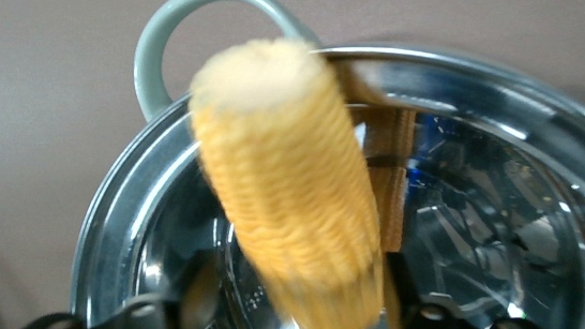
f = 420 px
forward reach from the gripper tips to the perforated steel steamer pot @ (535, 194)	2.1 centimetres.
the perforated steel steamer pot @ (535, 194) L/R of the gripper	Right.
